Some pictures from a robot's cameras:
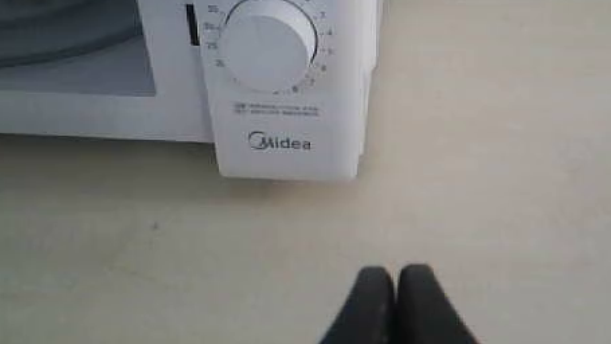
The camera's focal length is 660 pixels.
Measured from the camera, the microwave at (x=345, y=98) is 35 cm away.
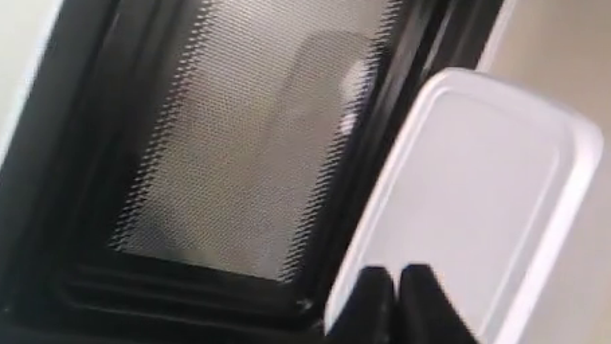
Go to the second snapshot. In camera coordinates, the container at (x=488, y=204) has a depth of 33 cm.
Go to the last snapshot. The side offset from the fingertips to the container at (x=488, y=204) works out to 5 cm to the right.
